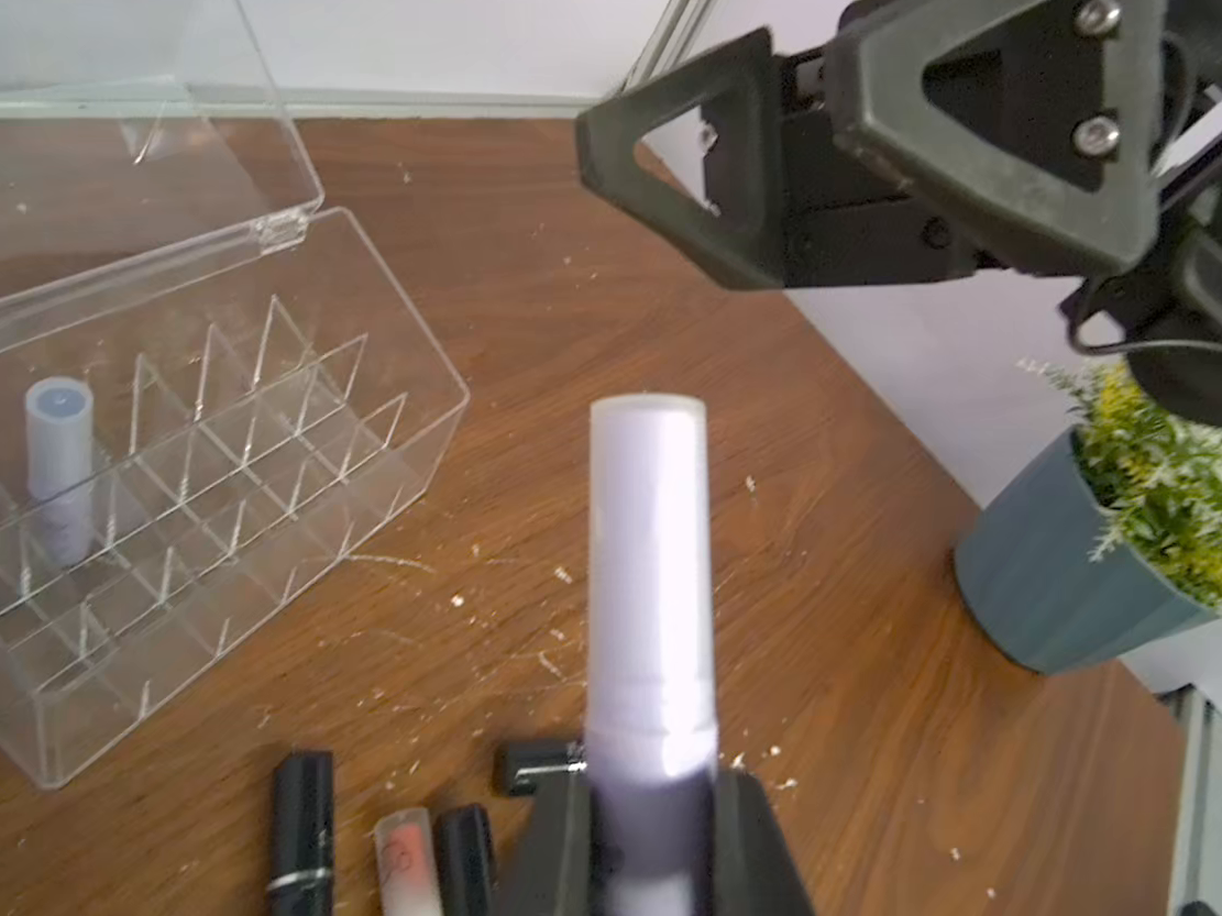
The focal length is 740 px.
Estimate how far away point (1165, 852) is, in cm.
46.4
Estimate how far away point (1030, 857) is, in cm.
40.8
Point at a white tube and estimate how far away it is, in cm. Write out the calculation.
Pixel: (652, 739)
Endpoints: (589, 682), (713, 682)
Size in the image = 713 - 589 = 124 px
True size: about 1.4 cm
Depth = focal length * true size / size in the image = 740 * 1.4 / 124 = 8.4 cm
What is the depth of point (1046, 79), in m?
0.151
